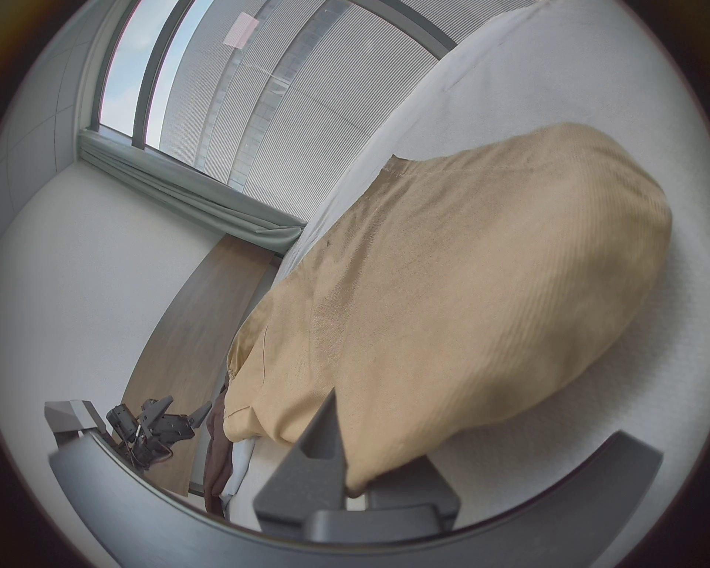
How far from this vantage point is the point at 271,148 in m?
0.92

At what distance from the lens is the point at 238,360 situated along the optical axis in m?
0.31

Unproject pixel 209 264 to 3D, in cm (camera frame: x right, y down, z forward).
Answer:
(-87.9, -12.2, 99.3)

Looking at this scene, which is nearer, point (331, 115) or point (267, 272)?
point (331, 115)

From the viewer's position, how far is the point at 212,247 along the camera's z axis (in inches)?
42.57

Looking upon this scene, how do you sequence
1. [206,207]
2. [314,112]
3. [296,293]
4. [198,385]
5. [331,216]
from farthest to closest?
[206,207], [314,112], [198,385], [331,216], [296,293]

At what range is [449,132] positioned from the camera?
0.469ft

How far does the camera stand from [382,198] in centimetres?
18.0

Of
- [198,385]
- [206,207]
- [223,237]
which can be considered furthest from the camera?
[223,237]

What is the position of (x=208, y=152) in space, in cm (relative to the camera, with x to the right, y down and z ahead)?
(-95.0, -86.3, 90.4)

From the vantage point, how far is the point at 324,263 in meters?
0.20

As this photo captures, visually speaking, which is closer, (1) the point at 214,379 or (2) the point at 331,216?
(2) the point at 331,216

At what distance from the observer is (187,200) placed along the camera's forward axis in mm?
912

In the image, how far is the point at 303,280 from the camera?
0.729ft

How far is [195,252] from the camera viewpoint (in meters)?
0.99

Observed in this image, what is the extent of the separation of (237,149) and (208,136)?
9.59 inches

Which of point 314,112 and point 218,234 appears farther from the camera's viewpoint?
point 218,234

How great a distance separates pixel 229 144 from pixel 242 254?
0.72 m

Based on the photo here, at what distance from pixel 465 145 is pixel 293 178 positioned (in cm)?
118.1

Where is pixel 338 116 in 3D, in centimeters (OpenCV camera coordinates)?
(-8.3, -87.7, 79.5)

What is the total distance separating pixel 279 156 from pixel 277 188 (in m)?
0.21

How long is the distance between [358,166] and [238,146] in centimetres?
93.8

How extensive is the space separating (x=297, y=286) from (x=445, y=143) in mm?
219
